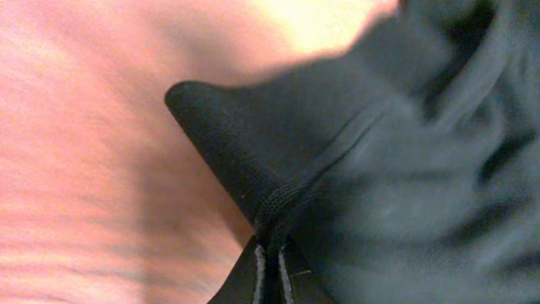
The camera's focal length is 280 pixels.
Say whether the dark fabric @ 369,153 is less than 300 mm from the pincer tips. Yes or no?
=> yes
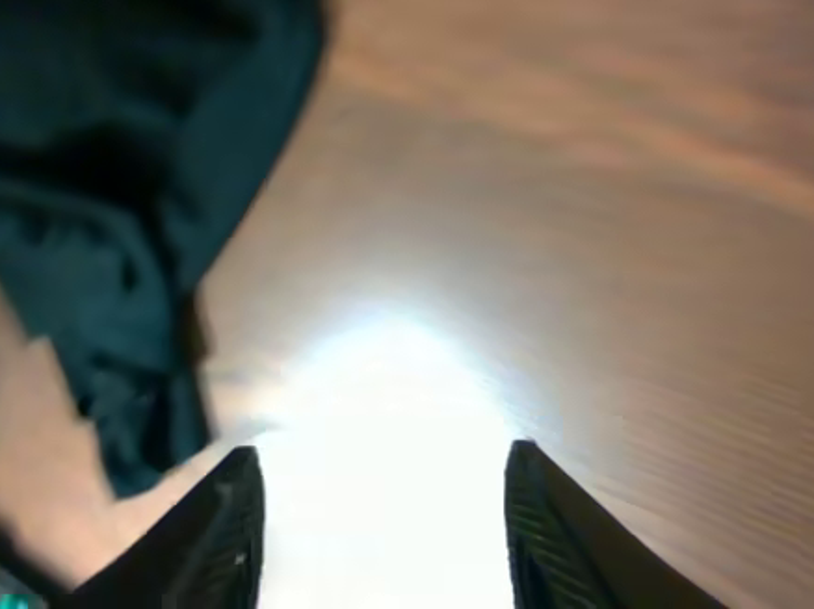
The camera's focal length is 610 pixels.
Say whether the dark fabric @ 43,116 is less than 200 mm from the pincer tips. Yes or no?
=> no
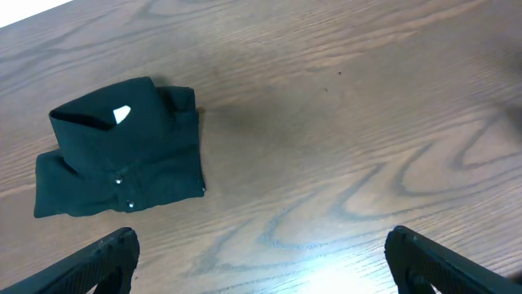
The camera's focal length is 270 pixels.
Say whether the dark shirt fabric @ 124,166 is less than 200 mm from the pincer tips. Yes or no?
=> no
